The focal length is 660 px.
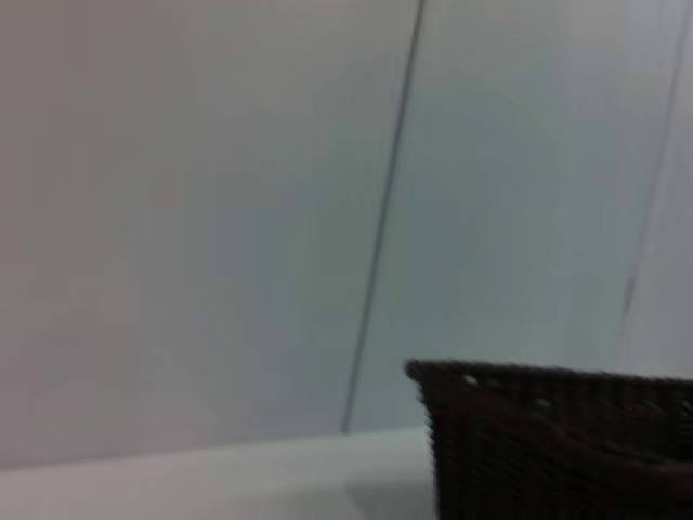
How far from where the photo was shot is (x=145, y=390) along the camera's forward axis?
451 millimetres

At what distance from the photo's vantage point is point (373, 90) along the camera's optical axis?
47.4 centimetres

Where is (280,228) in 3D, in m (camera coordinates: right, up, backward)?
(-0.042, 0.025, -0.473)

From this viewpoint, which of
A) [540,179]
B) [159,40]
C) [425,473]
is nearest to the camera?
[159,40]

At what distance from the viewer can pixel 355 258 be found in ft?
1.68

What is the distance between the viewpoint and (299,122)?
453 millimetres

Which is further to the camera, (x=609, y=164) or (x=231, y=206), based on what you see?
(x=609, y=164)

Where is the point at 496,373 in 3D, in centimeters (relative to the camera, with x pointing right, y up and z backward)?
(10.4, -7.3, -43.8)

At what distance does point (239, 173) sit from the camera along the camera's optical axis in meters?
0.45

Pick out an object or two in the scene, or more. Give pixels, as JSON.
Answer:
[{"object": "black basket", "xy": [552, 434]}]

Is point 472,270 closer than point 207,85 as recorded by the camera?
No

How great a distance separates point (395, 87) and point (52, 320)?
282 mm

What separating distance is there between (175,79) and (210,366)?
0.20m

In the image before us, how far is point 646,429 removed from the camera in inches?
19.01

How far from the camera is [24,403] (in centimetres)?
40.4

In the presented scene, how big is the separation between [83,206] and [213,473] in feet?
0.65

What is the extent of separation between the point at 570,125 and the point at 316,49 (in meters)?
0.27

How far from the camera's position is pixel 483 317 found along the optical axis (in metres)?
0.60
